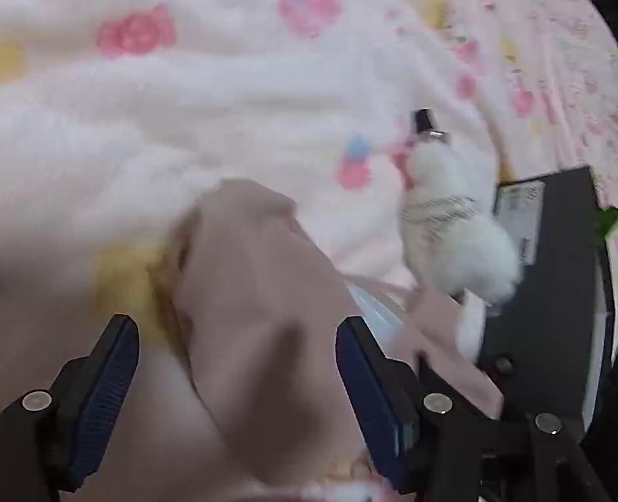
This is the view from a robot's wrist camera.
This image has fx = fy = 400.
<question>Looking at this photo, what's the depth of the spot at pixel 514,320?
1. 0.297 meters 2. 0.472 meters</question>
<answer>1.</answer>
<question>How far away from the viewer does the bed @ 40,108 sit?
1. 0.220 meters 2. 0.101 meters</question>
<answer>2.</answer>
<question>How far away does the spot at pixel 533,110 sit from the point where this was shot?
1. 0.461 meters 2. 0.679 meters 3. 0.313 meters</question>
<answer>1.</answer>
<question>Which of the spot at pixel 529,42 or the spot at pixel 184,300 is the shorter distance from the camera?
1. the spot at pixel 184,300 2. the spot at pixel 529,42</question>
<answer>1.</answer>
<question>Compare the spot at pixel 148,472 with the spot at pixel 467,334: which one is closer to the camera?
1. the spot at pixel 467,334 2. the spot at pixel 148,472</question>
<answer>2.</answer>
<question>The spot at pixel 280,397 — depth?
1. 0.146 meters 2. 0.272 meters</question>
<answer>1.</answer>
